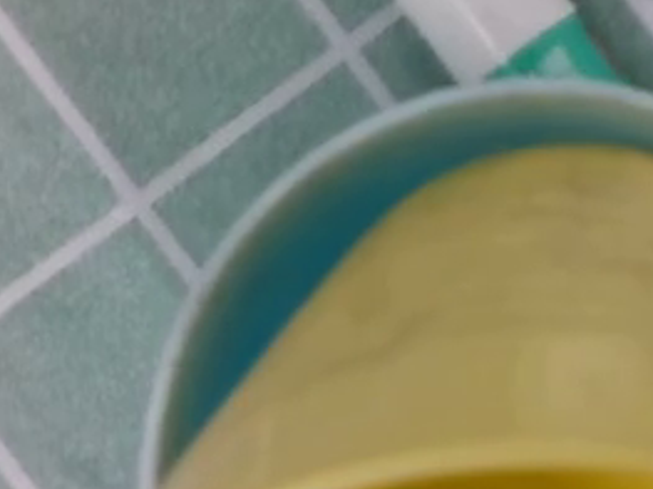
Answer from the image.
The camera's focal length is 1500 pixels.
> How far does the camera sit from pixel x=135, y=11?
24.1 cm
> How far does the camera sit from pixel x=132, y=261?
24.0 cm
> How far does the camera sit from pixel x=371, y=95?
24.1 cm
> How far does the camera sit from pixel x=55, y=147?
24.1 cm
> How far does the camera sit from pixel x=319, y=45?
24.1 cm
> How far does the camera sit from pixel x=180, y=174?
24.1 cm
